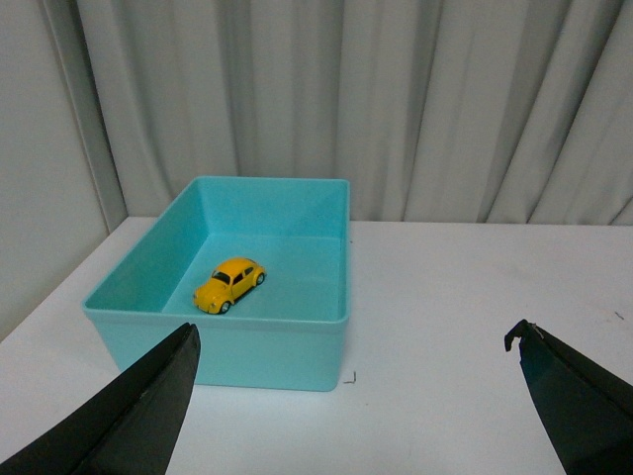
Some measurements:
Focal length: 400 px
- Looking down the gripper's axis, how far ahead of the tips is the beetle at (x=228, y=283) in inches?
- 12.0 inches
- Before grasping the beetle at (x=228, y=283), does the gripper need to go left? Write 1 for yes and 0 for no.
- 1
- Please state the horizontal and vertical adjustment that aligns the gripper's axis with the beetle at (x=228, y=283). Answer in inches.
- left by 4.4 inches, then down by 8.1 inches
